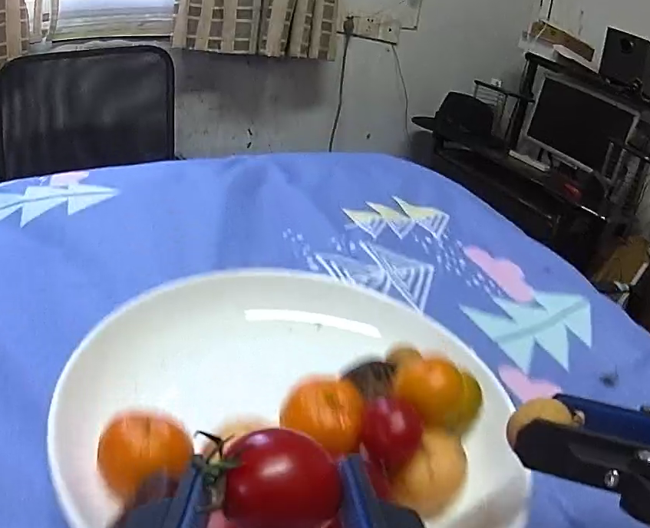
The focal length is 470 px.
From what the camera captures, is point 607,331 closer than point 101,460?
No

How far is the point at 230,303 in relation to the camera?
31.5cm

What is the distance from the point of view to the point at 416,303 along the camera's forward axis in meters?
0.40

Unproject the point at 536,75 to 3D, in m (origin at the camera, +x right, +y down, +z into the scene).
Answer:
(0.844, -0.776, 1.647)

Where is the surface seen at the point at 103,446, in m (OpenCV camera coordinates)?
(-0.096, 0.077, 0.178)

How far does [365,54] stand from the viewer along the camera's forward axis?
1478 mm

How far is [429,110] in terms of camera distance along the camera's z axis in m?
1.68

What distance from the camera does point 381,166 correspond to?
2.163 feet

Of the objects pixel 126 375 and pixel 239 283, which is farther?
pixel 239 283

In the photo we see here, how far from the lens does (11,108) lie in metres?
0.85

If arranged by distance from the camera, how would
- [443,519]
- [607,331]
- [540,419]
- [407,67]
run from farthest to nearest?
[407,67], [607,331], [443,519], [540,419]

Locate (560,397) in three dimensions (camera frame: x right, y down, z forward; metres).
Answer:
(0.101, 0.051, 0.175)

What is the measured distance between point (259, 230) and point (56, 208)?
0.21 m

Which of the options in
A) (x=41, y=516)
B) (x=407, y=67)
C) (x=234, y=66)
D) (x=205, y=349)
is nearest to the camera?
(x=41, y=516)

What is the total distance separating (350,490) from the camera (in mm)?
100

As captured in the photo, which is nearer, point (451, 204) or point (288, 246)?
point (288, 246)

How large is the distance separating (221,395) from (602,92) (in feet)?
5.62

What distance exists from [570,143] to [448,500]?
1.71 meters

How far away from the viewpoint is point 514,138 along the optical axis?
68.46 inches

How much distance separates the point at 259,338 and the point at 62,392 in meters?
0.14

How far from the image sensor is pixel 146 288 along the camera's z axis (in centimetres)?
35.0

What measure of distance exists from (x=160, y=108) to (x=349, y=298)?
0.90m

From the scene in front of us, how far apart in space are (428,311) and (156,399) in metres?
0.23
